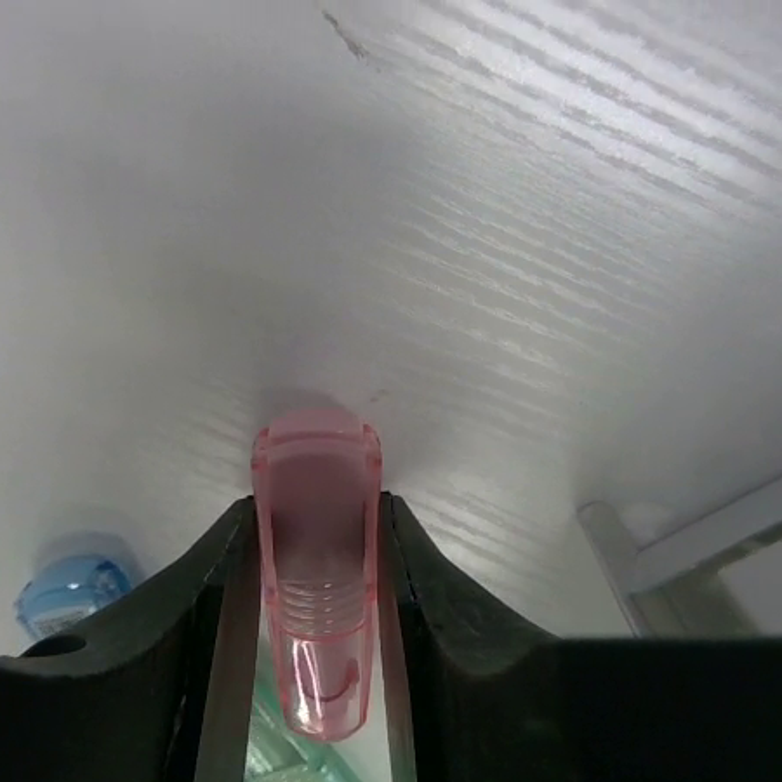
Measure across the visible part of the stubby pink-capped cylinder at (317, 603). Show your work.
Real size ≈ 7.7 cm
Edges: (317, 410), (317, 739)
Apparent size = 739 - 410 = 329 px
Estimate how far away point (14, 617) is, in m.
0.180
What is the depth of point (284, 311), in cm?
14.3
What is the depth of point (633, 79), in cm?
12.2
